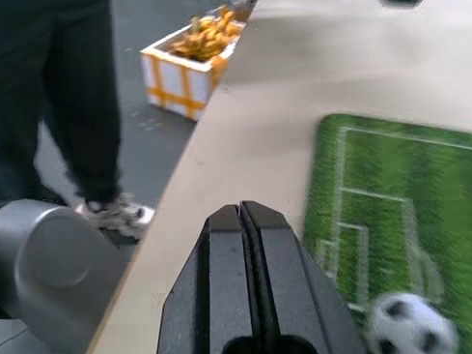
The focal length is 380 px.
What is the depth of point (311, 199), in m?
0.16
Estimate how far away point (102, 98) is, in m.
0.85
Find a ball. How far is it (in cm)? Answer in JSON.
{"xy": [413, 339], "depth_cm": 11.5}
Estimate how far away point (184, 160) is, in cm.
19.2
